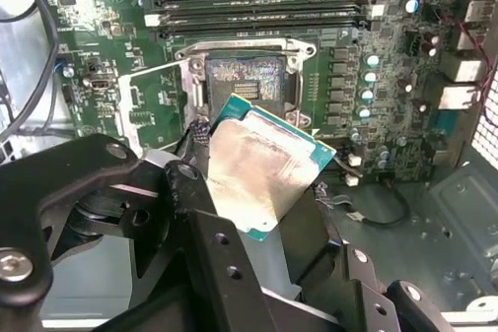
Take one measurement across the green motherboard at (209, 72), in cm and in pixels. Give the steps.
Real size ≈ 28.4 cm
Opposite edges: (62, 72), (451, 72)
Size in the image = 451 − 62 = 389 px
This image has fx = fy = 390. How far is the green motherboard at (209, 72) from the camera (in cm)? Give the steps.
Depth = focal length × real size ÷ size in the image = 390 × 28.4 ÷ 389 = 28.5 cm
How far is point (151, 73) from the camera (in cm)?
29.5
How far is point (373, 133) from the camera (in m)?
0.321
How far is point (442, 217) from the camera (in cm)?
27.7
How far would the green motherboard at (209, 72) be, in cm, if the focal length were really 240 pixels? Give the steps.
Depth = focal length × real size ÷ size in the image = 240 × 28.4 ÷ 389 = 17.5 cm
